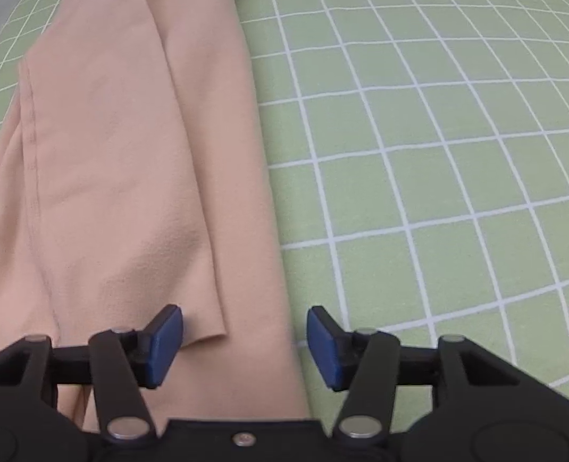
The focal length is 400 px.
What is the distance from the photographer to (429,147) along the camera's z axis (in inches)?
8.28

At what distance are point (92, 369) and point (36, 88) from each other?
243 millimetres

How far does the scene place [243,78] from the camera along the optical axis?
0.228m

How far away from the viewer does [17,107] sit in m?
0.230

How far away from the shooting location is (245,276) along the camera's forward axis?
0.174 meters

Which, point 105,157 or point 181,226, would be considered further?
point 105,157

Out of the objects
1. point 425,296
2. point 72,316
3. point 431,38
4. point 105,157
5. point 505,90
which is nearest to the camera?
point 72,316

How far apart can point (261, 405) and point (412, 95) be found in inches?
7.66

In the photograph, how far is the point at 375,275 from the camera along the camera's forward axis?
0.594 feet

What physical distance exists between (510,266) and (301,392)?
0.393 ft

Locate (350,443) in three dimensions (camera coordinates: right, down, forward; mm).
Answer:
(11, 33, 54)

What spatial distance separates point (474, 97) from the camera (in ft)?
0.742

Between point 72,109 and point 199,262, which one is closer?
point 199,262

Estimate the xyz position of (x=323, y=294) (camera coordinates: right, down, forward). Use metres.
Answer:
(0.018, 0.029, 0.179)

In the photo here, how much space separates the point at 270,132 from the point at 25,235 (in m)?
0.153

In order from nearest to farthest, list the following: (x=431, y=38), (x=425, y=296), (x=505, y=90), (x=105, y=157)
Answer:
(x=425, y=296) < (x=105, y=157) < (x=505, y=90) < (x=431, y=38)

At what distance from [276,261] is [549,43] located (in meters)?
0.293

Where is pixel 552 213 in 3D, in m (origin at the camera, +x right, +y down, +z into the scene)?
(0.152, -0.008, 0.186)

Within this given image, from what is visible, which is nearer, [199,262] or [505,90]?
[199,262]

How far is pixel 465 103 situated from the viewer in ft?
0.734

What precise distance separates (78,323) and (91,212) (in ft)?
0.191

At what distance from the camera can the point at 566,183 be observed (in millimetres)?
194

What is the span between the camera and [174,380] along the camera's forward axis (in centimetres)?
14.7
